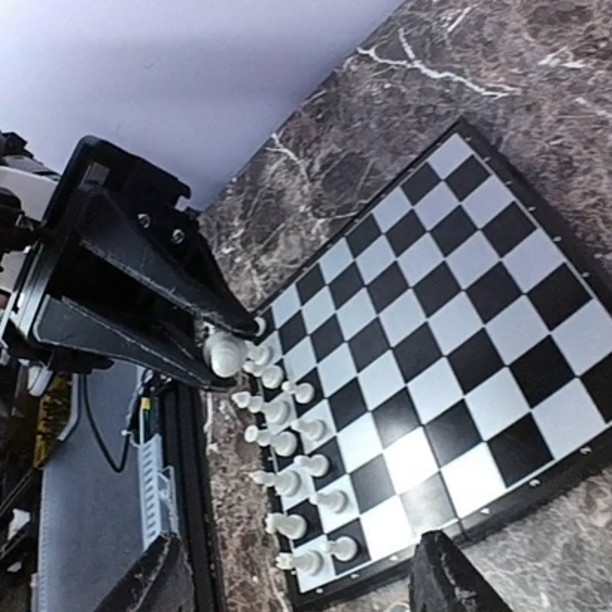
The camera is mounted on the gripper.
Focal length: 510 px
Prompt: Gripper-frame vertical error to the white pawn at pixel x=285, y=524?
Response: Down by 19.1cm

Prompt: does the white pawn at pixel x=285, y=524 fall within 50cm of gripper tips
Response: Yes

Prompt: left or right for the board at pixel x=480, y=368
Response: Right

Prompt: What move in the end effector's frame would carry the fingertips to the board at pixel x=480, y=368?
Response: Right by 10.6cm, then down by 7.3cm, then forward by 17.9cm

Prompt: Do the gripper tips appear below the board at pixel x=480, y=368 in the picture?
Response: Yes

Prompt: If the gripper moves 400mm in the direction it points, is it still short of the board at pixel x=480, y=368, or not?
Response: No

